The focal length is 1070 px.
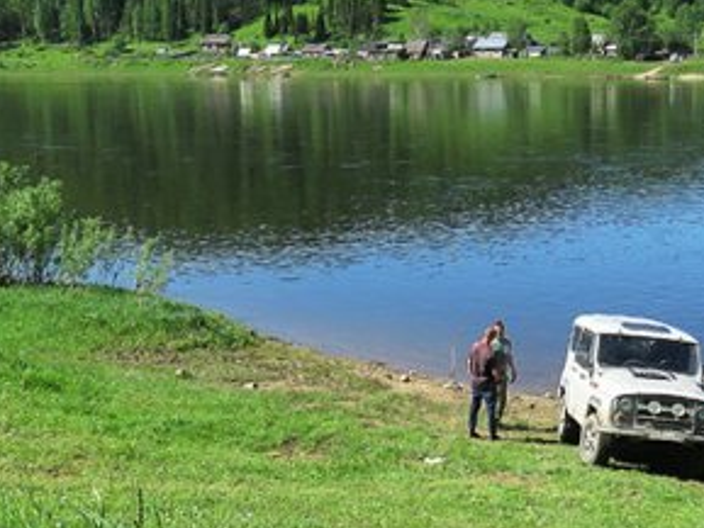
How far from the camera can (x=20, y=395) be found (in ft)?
72.3

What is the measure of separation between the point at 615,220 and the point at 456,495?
45380 mm

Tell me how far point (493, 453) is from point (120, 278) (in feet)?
89.0

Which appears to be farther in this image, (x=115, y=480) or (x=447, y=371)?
(x=447, y=371)

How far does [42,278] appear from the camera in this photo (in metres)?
39.6

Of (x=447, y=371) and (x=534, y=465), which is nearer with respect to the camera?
(x=534, y=465)

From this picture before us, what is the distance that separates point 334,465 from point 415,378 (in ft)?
42.1

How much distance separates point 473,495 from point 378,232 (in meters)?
40.5

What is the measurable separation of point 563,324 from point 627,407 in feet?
62.3

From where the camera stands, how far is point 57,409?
21333 millimetres

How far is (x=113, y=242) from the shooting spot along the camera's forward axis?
142 ft

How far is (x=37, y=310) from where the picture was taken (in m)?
33.6

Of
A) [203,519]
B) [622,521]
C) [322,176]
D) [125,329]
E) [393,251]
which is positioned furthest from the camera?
[322,176]

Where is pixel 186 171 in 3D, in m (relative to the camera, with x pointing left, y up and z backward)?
(11.83, 6.61, -81.15)

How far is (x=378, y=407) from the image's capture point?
26.3 m

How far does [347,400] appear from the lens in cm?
2667

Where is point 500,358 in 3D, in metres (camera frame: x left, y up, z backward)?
(-3.32, -2.13, -23.32)

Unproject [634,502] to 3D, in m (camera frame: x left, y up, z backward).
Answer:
(-4.95, -4.19, -17.99)

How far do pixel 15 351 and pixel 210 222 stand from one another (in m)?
33.7

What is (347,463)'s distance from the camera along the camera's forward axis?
19894 millimetres

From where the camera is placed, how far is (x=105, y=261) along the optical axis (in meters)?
42.4

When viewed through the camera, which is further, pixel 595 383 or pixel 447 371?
pixel 447 371

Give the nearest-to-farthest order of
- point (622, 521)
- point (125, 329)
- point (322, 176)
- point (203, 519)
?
point (203, 519), point (622, 521), point (125, 329), point (322, 176)
